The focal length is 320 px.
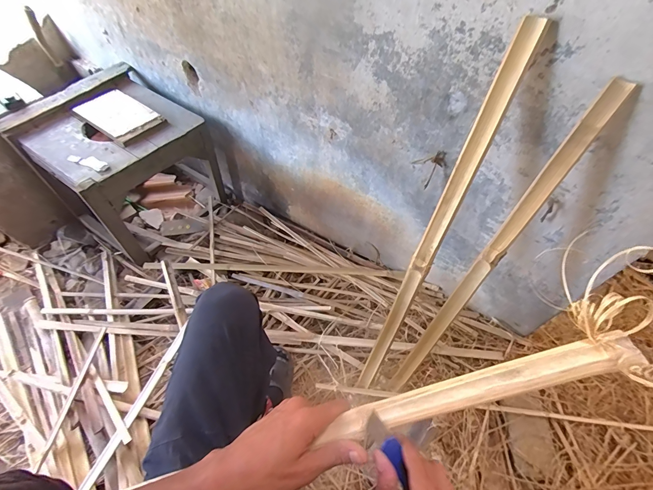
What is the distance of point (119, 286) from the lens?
1055mm

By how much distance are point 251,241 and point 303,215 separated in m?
0.212

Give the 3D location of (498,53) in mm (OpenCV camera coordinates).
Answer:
(279, -310, 515)

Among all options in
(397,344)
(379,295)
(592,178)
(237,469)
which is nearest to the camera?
(237,469)

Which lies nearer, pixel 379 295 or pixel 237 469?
pixel 237 469

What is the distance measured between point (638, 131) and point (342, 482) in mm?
894

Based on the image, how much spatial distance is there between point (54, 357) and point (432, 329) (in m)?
1.041

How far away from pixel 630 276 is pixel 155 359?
1592 millimetres

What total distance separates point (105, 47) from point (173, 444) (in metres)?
1.217

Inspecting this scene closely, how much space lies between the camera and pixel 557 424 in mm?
821

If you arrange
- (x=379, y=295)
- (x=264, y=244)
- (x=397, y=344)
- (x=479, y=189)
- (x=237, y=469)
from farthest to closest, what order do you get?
1. (x=264, y=244)
2. (x=379, y=295)
3. (x=397, y=344)
4. (x=479, y=189)
5. (x=237, y=469)

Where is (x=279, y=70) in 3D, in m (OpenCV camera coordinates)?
(-0.115, -0.426, 0.779)

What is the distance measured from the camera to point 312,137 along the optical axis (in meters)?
0.877

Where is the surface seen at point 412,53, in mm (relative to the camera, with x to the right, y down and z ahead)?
(159, -353, 588)

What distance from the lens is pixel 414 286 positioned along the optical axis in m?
0.702

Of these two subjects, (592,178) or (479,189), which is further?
(479,189)

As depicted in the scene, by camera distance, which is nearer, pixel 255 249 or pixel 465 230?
pixel 465 230

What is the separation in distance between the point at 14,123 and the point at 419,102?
1.039 metres

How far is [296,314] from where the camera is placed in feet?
3.341

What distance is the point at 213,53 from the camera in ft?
2.840

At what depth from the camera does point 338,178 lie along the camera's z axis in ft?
3.076

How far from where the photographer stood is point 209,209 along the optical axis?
122.1 cm

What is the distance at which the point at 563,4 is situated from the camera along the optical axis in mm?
436
